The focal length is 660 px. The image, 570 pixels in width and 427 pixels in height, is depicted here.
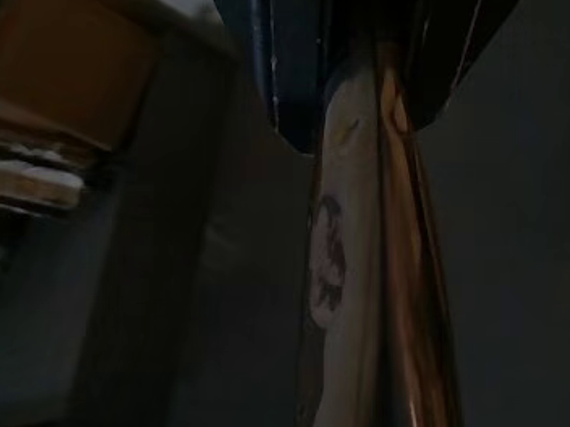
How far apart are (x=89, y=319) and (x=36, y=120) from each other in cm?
30.9

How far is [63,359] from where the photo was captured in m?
0.903

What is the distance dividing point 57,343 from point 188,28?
54.7 cm

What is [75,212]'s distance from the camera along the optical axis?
106.7 centimetres

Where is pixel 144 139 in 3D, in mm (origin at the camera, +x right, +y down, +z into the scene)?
(-216, -114, 1015)

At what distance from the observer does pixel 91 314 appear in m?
0.899

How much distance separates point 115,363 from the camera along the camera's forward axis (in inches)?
35.34

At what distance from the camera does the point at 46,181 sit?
3.406ft

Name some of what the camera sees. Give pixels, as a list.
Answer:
- shiny metal broom handle (376, 290)

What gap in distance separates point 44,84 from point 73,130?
78 mm

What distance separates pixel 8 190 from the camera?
41.00 inches

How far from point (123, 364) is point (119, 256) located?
0.151 m

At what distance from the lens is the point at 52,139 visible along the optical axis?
101.9 cm

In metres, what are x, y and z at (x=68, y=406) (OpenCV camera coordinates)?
(-0.281, 0.251, 0.859)

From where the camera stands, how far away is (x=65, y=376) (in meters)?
0.886
